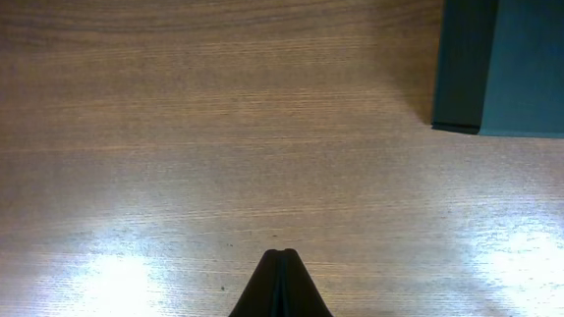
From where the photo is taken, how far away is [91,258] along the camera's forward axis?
33.5 centimetres

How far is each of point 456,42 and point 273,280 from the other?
25.5 cm

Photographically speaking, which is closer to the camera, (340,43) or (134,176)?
(340,43)

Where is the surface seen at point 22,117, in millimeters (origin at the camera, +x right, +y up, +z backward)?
(-258, 41, -314)

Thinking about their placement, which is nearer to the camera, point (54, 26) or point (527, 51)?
point (527, 51)

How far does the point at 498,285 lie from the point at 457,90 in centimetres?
20.5

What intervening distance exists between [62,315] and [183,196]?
0.647 feet

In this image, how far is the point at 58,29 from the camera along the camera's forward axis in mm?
298

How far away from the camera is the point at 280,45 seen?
11.32 inches

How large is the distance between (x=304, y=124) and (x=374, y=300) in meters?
0.193

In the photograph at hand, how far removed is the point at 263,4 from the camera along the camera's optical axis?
0.283 metres

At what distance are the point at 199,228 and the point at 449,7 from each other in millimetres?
303

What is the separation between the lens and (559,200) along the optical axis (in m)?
0.296

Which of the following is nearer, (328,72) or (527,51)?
(527,51)

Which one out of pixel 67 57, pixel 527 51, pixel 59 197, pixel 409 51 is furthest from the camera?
pixel 59 197

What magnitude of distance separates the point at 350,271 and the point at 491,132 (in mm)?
185

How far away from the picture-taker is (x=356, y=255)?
1.038 ft

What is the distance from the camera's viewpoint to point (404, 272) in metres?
0.316

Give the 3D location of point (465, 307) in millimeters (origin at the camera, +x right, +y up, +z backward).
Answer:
(184, -150, -319)

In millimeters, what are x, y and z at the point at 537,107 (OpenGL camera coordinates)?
(167, 33, -204)

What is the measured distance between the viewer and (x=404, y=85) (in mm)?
287

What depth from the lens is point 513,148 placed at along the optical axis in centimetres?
29.1

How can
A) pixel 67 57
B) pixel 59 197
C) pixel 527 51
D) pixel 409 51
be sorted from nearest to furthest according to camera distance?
1. pixel 527 51
2. pixel 409 51
3. pixel 67 57
4. pixel 59 197
